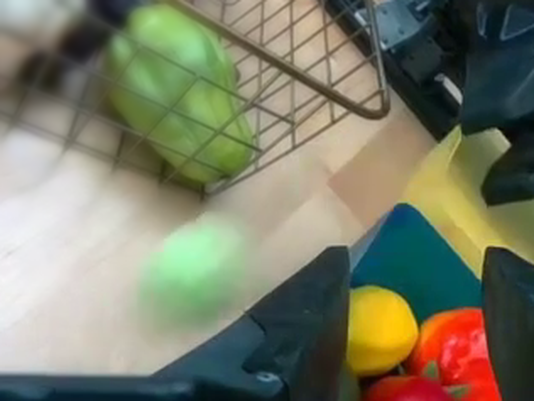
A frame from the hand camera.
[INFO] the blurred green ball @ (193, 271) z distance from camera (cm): 30
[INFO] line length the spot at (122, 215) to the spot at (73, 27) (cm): 9
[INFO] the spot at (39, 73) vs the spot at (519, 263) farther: spot at (39, 73)
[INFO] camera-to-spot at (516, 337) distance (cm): 9
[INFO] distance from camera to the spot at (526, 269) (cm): 9
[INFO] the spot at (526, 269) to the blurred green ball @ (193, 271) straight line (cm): 22
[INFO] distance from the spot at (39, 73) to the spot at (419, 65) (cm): 40
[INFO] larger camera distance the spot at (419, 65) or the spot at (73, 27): spot at (419, 65)
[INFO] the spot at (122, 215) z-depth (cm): 29
